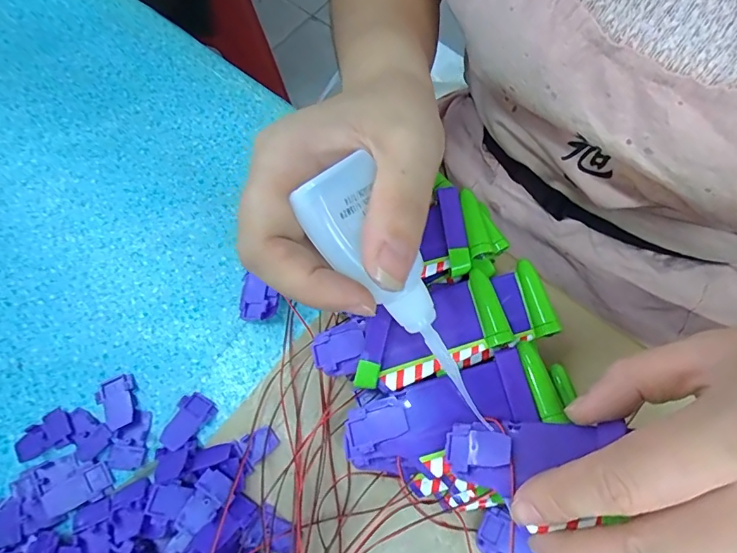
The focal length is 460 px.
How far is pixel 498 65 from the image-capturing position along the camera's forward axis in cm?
25.4

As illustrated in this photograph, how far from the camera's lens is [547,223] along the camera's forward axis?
334 mm

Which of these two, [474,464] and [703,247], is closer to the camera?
[474,464]

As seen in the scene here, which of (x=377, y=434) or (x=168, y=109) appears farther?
(x=168, y=109)

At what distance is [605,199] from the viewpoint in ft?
0.89

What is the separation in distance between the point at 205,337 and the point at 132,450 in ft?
0.20

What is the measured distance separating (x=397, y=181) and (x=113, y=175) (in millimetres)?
218

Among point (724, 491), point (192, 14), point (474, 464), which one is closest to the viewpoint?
point (724, 491)

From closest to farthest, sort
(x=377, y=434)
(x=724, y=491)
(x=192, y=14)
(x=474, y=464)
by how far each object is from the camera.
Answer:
(x=724, y=491) < (x=474, y=464) < (x=377, y=434) < (x=192, y=14)

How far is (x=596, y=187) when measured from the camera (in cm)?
27.2

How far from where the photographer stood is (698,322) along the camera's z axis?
335mm

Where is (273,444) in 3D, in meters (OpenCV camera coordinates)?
(-0.046, 0.083, 0.234)

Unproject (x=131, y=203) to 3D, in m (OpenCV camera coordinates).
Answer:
(-0.141, -0.045, 0.282)

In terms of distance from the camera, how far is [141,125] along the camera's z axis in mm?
300

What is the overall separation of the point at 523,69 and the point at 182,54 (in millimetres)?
230

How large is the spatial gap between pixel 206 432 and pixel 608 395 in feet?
0.61

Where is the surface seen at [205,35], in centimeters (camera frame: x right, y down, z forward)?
(-26.3, -39.3, 74.6)

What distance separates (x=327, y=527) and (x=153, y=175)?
223 mm

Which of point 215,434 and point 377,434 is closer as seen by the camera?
point 377,434

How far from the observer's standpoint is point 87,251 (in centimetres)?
27.2

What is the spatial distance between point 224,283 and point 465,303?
13.6 cm

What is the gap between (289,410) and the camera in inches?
9.38

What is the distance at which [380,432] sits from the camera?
20.6cm
